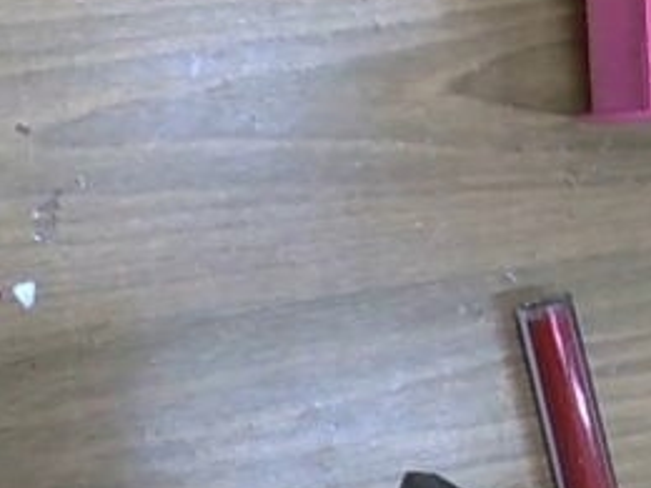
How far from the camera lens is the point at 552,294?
257 mm

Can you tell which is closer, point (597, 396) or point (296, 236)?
point (296, 236)

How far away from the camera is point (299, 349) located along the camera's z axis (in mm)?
230

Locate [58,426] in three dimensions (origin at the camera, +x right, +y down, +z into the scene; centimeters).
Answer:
(-5.8, 4.0, 20.7)

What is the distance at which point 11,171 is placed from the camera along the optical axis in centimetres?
20.4

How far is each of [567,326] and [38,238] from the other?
0.128m

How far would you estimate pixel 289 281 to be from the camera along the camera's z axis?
0.229 meters

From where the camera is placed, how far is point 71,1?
0.210 meters

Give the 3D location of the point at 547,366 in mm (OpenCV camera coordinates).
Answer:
(53, 30, 249)

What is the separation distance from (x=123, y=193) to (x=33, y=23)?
0.040 metres

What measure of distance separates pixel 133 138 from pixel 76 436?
0.219 feet

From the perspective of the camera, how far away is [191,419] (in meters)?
0.219

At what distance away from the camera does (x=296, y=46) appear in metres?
0.231

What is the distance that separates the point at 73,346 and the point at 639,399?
150 millimetres

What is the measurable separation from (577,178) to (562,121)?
0.015m

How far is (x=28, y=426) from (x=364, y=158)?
0.099m

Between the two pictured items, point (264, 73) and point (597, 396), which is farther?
point (597, 396)

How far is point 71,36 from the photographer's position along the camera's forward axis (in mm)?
210

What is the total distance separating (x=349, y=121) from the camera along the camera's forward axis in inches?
9.28

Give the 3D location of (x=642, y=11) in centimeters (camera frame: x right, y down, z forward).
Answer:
(6.4, -4.7, 22.2)
